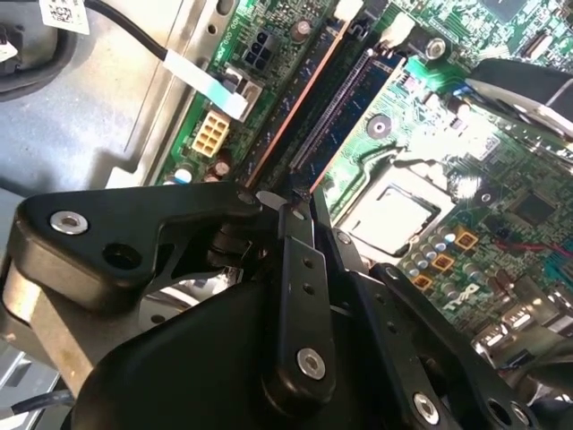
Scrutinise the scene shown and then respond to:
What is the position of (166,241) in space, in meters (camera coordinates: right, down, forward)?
(-0.030, 0.007, 0.088)

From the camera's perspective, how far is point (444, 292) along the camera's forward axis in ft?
0.747

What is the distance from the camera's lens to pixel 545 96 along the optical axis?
0.324 ft

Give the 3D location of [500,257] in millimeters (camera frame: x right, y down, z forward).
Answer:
(131, 26, 214)

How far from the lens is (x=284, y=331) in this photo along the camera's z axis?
6.7cm

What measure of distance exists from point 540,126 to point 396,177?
0.237 ft

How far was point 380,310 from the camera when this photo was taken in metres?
0.088

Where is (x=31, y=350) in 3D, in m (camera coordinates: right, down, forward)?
(-0.054, 0.029, 0.074)

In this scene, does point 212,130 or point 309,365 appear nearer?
point 309,365

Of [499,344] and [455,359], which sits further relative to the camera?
[499,344]

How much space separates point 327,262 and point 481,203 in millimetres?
123

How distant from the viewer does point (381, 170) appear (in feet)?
0.584

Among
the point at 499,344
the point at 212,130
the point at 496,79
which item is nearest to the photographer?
the point at 496,79

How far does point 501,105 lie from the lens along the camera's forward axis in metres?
0.126

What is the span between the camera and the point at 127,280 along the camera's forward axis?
0.066 meters

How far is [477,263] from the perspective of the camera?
0.216m

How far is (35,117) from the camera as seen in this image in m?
0.176

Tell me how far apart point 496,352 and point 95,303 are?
271 millimetres

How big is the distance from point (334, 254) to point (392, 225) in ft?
0.292

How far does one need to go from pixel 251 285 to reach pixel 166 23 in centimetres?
13.1

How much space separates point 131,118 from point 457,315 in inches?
9.33

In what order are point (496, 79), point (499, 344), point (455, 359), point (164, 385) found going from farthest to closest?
point (499, 344), point (496, 79), point (455, 359), point (164, 385)

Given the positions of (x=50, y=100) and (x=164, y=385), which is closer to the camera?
(x=164, y=385)
